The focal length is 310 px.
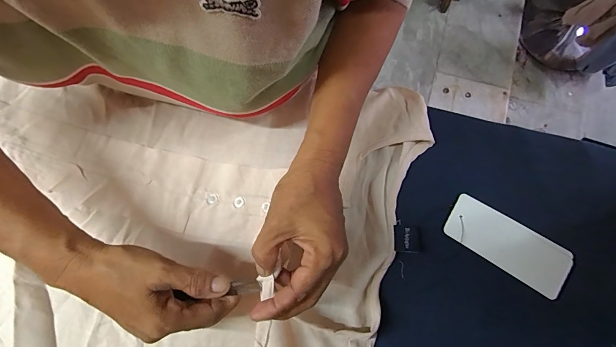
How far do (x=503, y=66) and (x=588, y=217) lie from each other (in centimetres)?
119.1

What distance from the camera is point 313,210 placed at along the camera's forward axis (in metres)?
0.23

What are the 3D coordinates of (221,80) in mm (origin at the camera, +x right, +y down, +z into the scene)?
(-63, -67, 229)

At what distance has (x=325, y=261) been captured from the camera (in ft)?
0.72

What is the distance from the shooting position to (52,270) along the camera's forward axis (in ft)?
0.72

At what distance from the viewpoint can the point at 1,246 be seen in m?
0.22

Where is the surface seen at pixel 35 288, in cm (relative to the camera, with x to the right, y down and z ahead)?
(-26.5, 11.1, 30.5)

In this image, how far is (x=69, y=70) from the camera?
0.814 ft

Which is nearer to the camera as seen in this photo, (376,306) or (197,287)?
(197,287)

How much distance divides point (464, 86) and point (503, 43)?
27.8 centimetres

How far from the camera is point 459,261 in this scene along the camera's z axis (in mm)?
311

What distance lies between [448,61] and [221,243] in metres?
1.25

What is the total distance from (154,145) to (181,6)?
198 mm

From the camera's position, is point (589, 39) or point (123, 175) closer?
point (123, 175)

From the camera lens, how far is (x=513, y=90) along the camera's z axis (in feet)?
4.20

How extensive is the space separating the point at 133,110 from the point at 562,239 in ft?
1.52

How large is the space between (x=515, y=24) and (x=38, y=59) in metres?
1.62

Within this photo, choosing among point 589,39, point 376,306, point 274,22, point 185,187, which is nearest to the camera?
point 274,22

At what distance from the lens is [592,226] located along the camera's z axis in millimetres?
311

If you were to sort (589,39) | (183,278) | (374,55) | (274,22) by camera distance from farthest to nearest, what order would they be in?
1. (589,39)
2. (374,55)
3. (183,278)
4. (274,22)

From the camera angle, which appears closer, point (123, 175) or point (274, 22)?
point (274, 22)

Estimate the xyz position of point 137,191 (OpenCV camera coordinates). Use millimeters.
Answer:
(-176, 18, 324)

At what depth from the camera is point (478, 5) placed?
1343 mm
